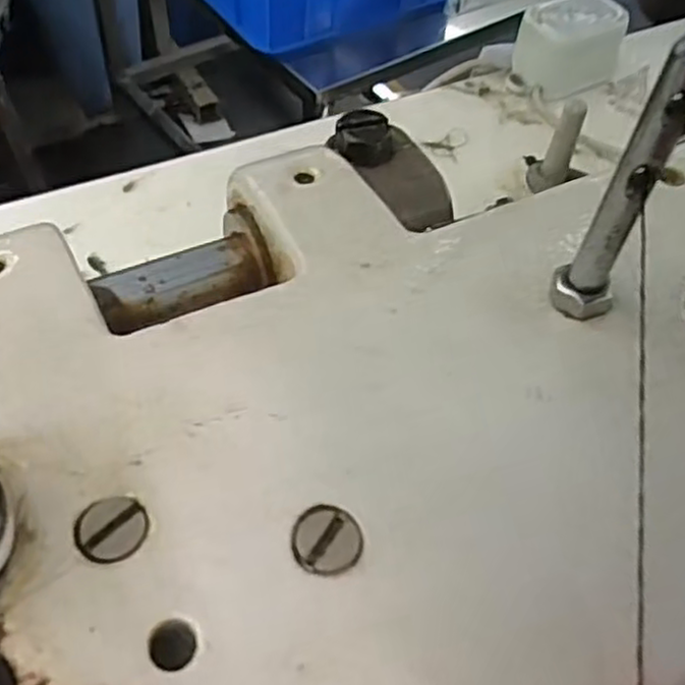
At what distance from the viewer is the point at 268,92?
5.907 feet

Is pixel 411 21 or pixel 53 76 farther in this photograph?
pixel 53 76

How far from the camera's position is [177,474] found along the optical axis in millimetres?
86

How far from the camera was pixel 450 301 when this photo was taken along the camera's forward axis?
108mm

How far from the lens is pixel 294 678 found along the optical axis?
75 mm

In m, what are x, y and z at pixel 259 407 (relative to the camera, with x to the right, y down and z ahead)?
(-0.011, 0.008, 0.093)

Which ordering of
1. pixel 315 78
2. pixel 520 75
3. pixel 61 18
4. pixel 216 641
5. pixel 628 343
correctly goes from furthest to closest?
1. pixel 61 18
2. pixel 315 78
3. pixel 520 75
4. pixel 628 343
5. pixel 216 641

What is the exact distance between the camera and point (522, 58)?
53.2cm

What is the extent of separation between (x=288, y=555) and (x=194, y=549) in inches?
0.40

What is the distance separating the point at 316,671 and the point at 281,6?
1004 millimetres

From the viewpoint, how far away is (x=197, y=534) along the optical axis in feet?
0.267

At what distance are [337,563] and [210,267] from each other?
2.58 inches

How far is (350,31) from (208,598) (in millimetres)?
1069

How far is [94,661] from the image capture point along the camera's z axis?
0.073 m

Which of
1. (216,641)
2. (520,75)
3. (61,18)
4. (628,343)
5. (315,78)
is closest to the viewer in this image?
(216,641)

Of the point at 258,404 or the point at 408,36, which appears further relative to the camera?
the point at 408,36

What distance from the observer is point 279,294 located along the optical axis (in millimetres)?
111

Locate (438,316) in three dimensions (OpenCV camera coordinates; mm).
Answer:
(14, -4, 107)

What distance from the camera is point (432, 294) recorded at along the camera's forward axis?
0.359ft

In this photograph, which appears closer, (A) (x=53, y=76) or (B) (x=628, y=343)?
(B) (x=628, y=343)

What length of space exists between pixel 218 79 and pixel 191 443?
73.43 inches

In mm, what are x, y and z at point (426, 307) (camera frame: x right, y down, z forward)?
(12, -5, 108)
